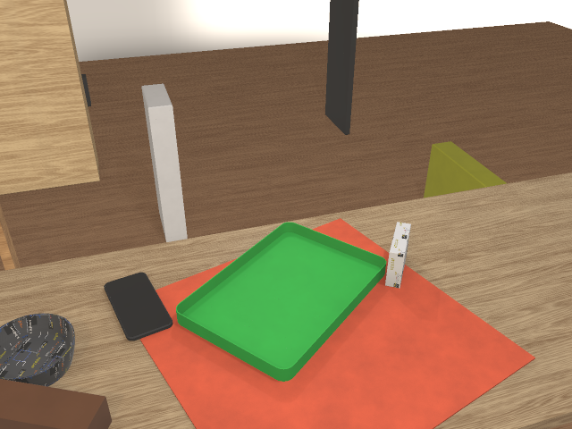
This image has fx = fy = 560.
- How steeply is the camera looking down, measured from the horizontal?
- 33°
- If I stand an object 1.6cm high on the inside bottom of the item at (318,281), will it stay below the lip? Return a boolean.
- true
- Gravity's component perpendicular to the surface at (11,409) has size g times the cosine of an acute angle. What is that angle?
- 0°
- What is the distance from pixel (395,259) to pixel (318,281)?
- 13.2cm
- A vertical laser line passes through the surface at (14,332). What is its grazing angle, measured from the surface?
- 14°
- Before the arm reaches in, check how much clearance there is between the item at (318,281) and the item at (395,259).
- 0.5cm
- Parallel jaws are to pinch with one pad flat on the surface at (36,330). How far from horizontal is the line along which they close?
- 18°
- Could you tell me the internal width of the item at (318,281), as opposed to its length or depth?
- 20.8cm
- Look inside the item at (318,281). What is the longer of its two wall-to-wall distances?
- 29.7cm
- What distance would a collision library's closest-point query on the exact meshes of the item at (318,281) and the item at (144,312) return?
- 0.7cm
